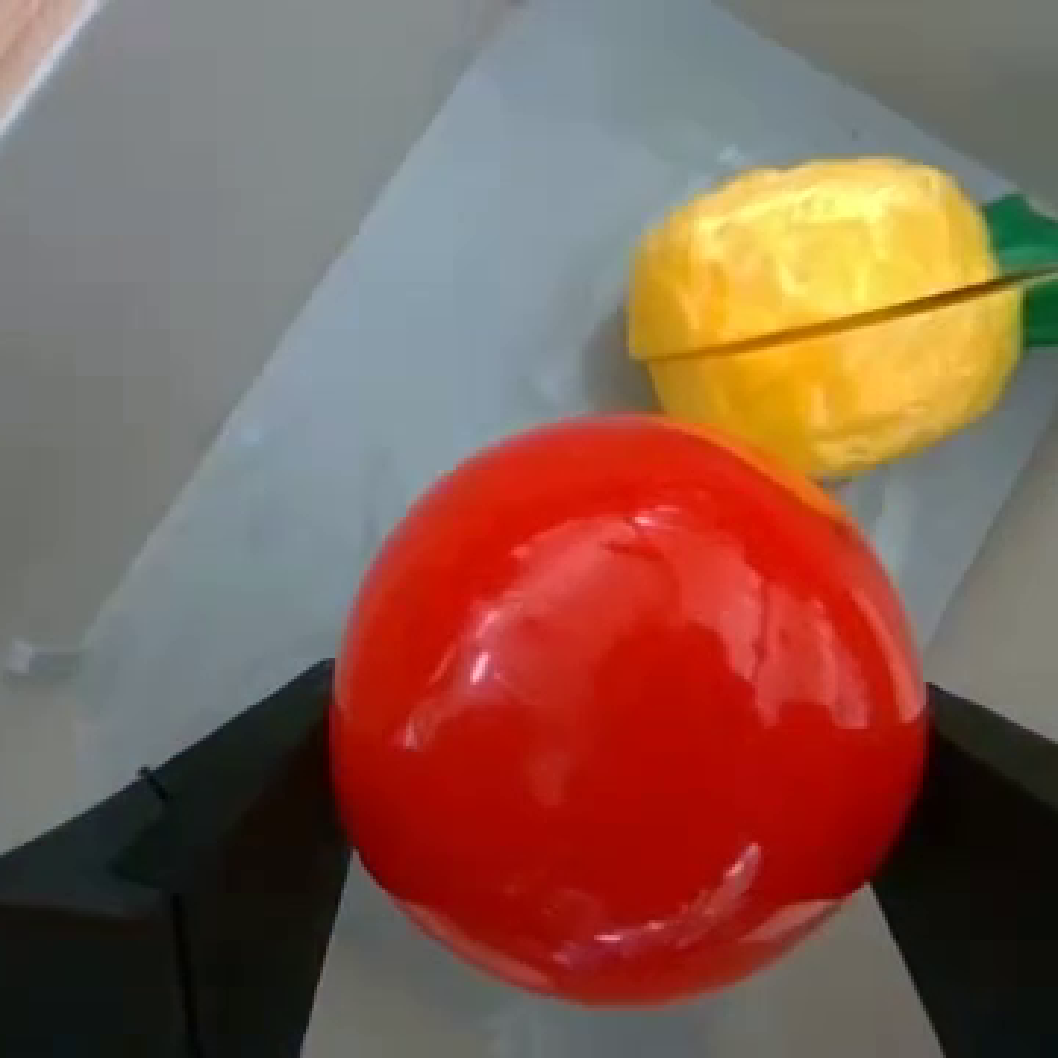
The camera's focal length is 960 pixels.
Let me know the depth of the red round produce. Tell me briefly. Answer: The red round produce appears at a camera distance of 7.5 cm.
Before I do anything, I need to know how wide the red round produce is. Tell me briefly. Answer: The red round produce has a width of 5.1 cm.
